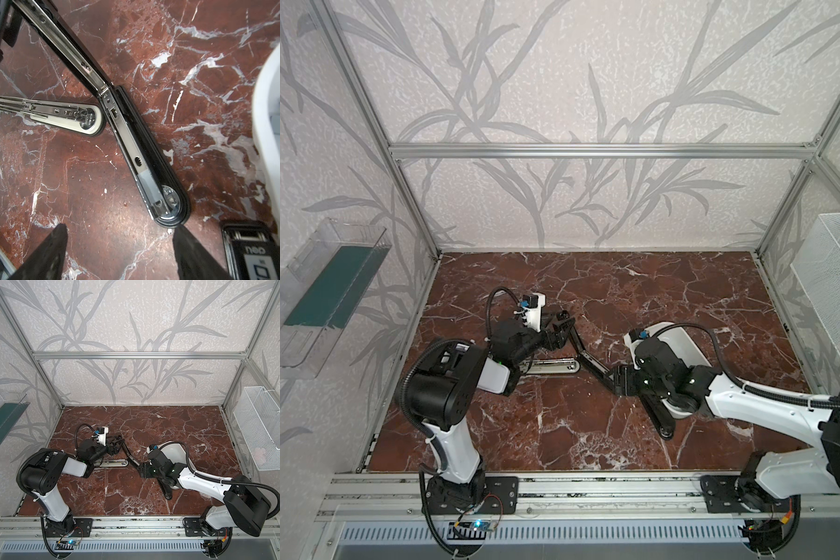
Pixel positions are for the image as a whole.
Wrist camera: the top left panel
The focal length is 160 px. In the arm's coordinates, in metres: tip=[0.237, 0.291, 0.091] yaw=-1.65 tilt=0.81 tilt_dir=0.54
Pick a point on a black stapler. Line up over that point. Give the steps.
Black stapler: pixel (144, 154)
Going straight down, the gripper lands at: (150, 209)
Gap right in the picture ≈ -0.002 m
Gap up in the picture ≈ 0.046 m
Picture right, in the arm's axes = (cos(yaw), sin(yaw)) = (cos(-1.65), sin(-1.65)) = (-0.079, -0.997)
Picture up, in the arm's axes = (-sin(yaw), cos(yaw)) = (0.997, -0.079)
Move = gap right · picture right + gap up · picture up = -0.002 · (-0.079, -0.997) + 0.046 · (0.997, -0.079) = (0.046, -0.002) m
Target = tip + move = (0.237, 0.291) + (0.046, -0.002) = (0.283, 0.289) m
Length of the move = √(0.046² + (-0.002)²) = 0.046 m
Lined up before moving (within 0.02 m)? 0.046 ≥ 0.02, so no
